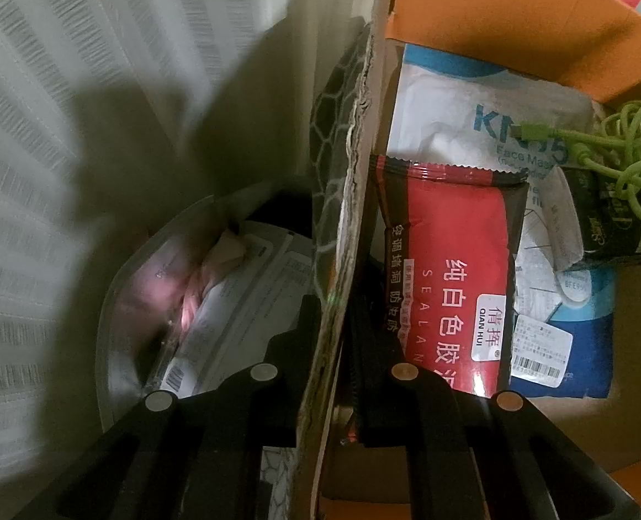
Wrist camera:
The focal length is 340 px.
The 3D distance between the point at (124, 64) and the point at (554, 140) comes to 270 mm.
From where the picture was taken, the point at (124, 64) is about 151 mm away.
Of the point at (516, 27) and the point at (263, 19), the shallower in depth is the point at (516, 27).
The point at (133, 39) has a depth from the camera of 156 mm.
The point at (356, 82) lies at roughly 87 mm from the camera.
